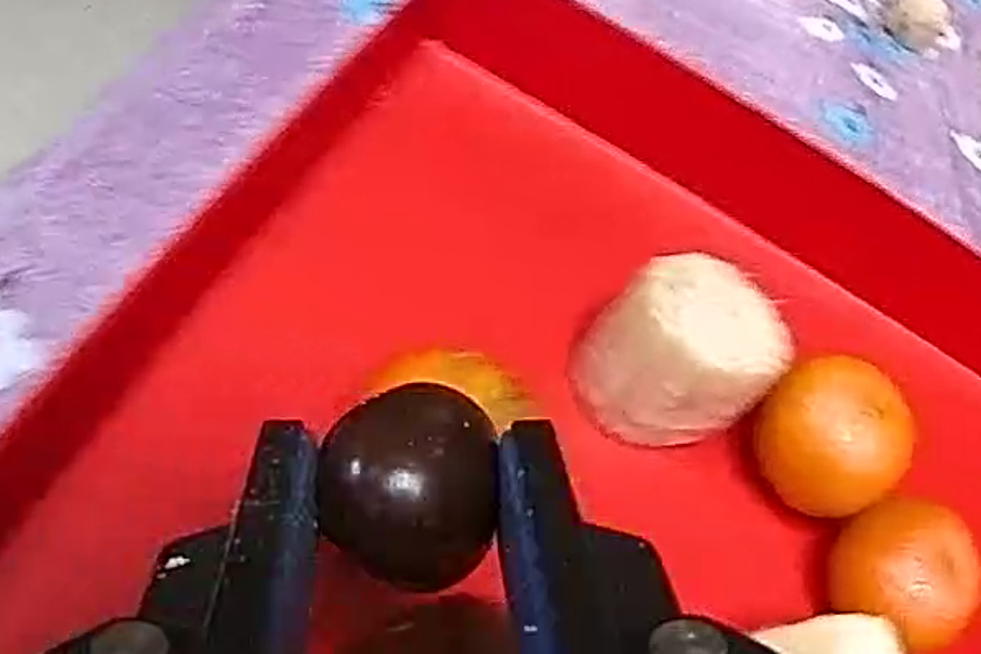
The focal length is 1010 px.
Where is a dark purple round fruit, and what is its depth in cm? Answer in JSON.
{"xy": [409, 506], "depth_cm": 11.4}
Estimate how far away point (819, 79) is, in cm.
36.2
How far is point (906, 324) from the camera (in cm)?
26.2
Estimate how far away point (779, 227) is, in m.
0.263
